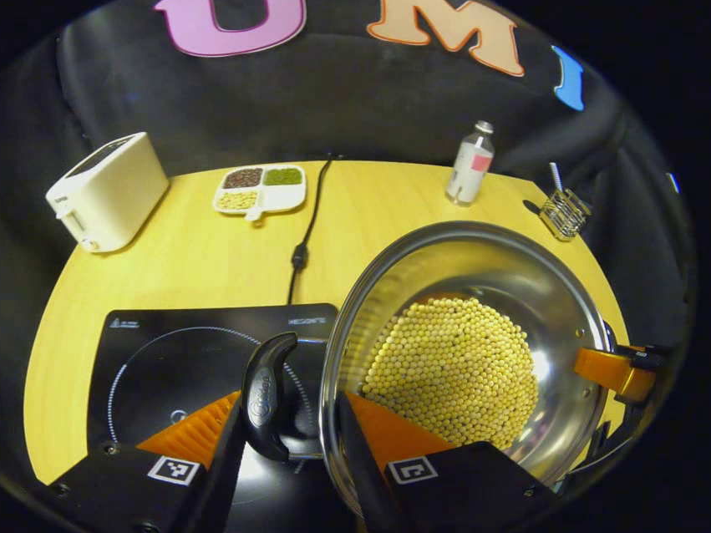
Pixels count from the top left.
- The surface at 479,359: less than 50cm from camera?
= Yep.
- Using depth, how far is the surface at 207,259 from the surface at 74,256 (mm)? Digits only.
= 306
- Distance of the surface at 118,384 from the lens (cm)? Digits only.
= 15
